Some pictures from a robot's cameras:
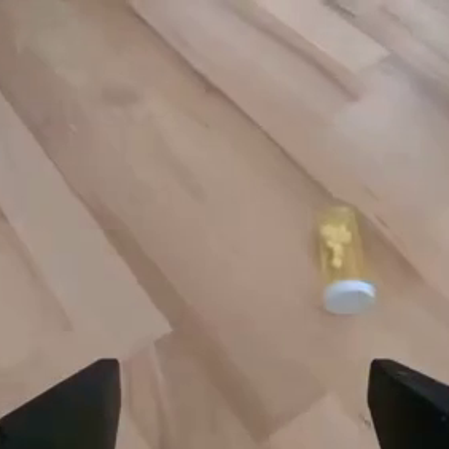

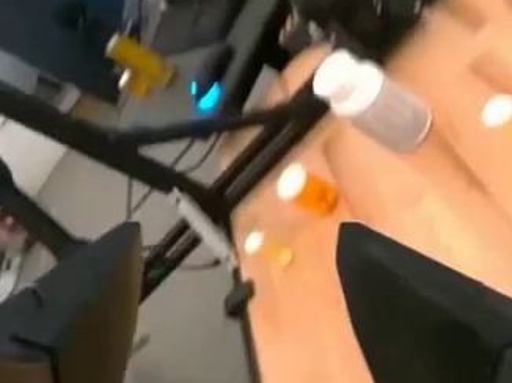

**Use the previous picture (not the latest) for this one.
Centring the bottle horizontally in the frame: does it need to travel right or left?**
Left.

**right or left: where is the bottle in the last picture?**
Right.

